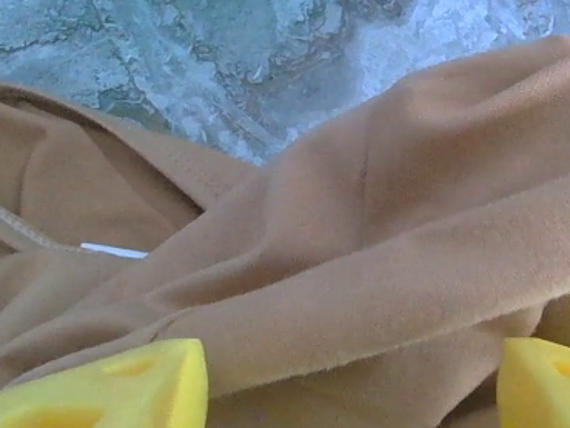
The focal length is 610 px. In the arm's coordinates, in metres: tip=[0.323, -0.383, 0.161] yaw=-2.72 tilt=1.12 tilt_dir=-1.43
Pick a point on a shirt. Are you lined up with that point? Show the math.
Shirt: pixel (459, 222)
Where the gripper would land if it went straight down: (351, 372)
Gap right in the picture ≈ 0.009 m
Gap up in the picture ≈ 0.020 m
Picture right, in the arm's axes = (cos(yaw), sin(yaw)) = (cos(-2.72), sin(-2.72)) = (-0.912, -0.409)
Picture up, in the arm's axes = (-sin(yaw), cos(yaw)) = (0.409, -0.912)
Move = gap right × picture right + gap up × picture up = 0.009 × (-0.912, -0.409) + 0.020 × (0.409, -0.912) = (0.000, -0.022) m
Target = tip + move = (0.323, -0.383) + (0.000, -0.022) = (0.323, -0.405) m
Distance to move = √(0.000² + (-0.022)²) = 0.022 m
Lined up (within 0.02 m)? 0.022 ≥ 0.02, so no
